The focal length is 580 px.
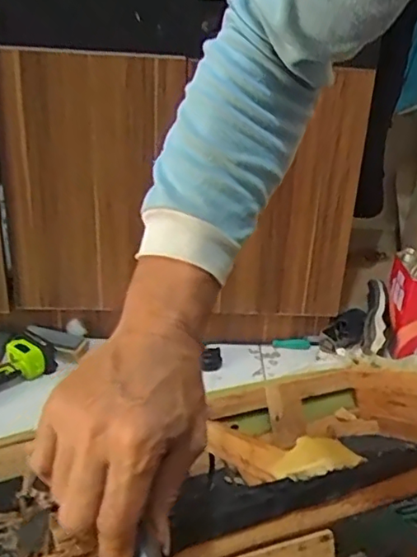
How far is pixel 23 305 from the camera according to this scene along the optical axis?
1.435 metres

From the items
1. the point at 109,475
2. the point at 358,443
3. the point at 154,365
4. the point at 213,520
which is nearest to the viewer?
the point at 109,475

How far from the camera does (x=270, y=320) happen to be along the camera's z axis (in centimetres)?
142.5

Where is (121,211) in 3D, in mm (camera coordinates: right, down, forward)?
(-211, -163, 1409)

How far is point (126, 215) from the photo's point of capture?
1428 mm

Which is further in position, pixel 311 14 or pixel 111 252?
pixel 111 252

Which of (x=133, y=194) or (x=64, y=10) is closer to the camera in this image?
(x=64, y=10)

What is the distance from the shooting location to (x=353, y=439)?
3.497 feet

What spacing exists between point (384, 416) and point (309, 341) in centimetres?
41.9

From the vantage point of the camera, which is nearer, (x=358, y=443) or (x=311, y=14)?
(x=311, y=14)

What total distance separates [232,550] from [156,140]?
3.398 feet

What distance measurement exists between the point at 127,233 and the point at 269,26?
1.088 m

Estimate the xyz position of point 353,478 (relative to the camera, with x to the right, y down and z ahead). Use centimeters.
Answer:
(12.4, 16.9, 48.9)

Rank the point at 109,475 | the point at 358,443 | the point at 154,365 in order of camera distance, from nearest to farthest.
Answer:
the point at 109,475 → the point at 154,365 → the point at 358,443

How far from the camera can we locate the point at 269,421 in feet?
3.548

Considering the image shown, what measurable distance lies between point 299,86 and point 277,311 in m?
1.030

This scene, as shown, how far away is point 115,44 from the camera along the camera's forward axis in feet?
3.619

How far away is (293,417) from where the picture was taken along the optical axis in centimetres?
110.8

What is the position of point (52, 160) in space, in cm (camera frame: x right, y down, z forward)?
(-34.3, -25.9, 127.6)

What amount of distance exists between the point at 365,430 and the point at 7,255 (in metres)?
0.908

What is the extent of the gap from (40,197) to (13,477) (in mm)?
648

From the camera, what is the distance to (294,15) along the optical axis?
367mm

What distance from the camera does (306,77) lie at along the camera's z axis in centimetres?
40.1
